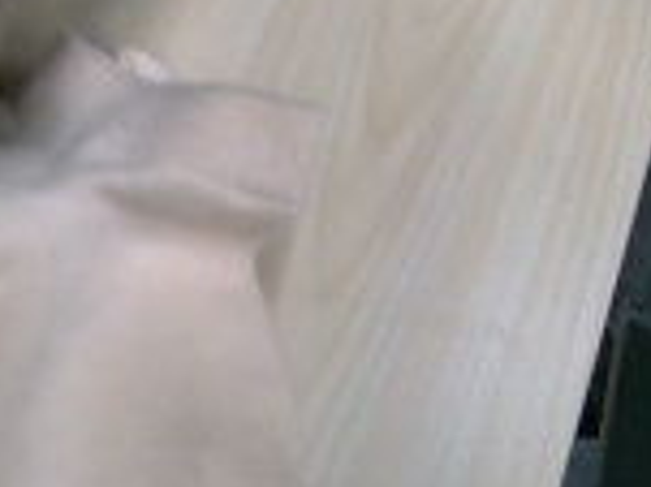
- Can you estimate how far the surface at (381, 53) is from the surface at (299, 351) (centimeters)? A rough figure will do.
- About 8 centimeters.
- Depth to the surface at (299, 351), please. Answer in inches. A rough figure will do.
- Approximately 8 inches.
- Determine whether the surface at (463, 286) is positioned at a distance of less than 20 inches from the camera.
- yes
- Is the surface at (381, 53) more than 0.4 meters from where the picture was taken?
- no
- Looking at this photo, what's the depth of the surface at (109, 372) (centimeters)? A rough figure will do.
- Around 19 centimeters.
